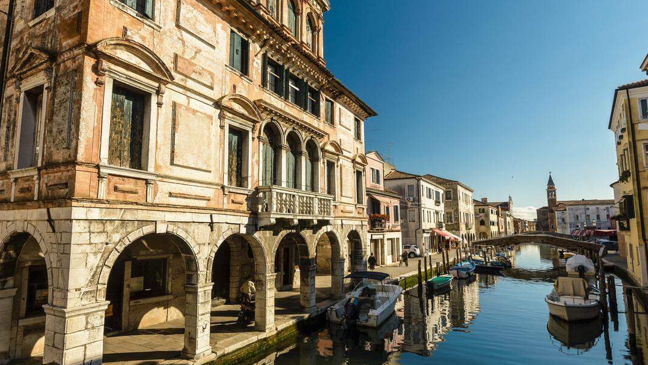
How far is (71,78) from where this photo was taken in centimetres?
854

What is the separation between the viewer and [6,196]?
379 inches

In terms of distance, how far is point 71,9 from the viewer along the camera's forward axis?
29.2 ft

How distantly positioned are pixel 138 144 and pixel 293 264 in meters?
14.6

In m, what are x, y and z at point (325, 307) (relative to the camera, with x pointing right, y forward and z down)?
(0.07, 17.35, 5.97)

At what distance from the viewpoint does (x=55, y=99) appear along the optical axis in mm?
8831

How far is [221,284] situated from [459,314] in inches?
535

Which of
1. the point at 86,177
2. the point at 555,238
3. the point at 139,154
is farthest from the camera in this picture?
the point at 555,238

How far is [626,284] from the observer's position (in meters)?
28.2

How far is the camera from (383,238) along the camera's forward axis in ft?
109

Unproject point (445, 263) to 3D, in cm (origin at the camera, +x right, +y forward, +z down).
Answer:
(1178, 3569, 791)

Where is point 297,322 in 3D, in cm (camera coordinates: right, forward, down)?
(-111, 1524, 589)

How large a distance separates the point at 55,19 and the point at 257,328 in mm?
11540

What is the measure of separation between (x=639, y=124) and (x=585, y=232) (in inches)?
2165

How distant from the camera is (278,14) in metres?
16.1

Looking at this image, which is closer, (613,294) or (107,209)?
(107,209)

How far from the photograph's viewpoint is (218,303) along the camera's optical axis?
56.6ft

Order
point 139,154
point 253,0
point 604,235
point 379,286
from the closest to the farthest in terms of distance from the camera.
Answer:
point 139,154 < point 253,0 < point 379,286 < point 604,235

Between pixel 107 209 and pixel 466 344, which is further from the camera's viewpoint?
pixel 466 344

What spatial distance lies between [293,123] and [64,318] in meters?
10.9

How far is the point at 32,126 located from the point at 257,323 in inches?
377

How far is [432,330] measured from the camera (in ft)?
58.6

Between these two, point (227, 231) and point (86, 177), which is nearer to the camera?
point (86, 177)
